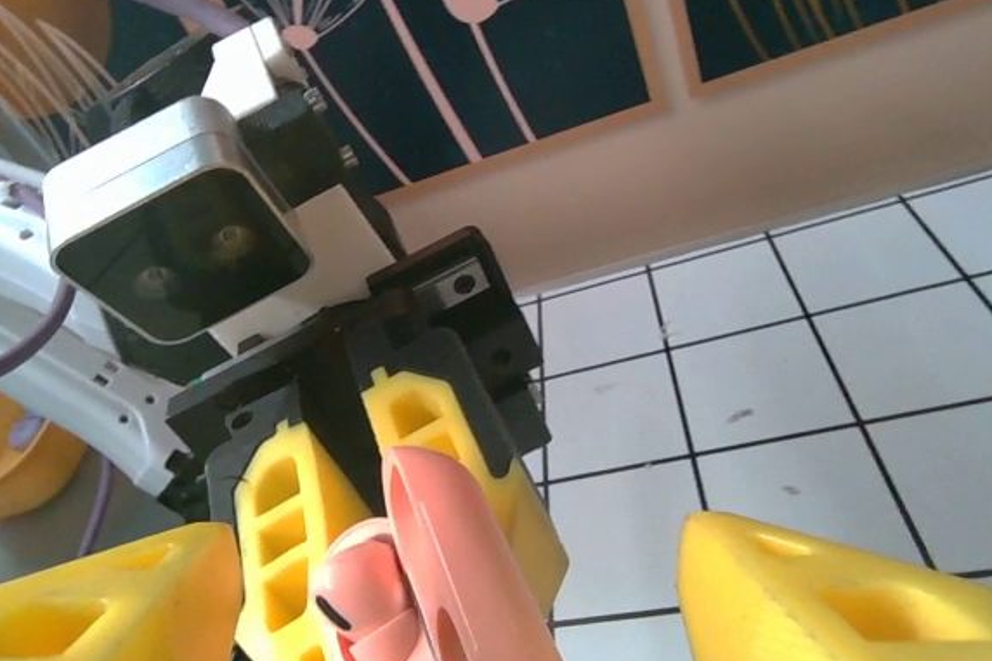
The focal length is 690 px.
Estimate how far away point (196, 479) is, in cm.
40.7
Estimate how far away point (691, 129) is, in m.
0.603
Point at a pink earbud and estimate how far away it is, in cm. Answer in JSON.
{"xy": [361, 595], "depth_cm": 11.3}
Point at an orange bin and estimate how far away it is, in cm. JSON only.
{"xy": [37, 471], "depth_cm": 69.2}
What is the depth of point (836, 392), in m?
0.436
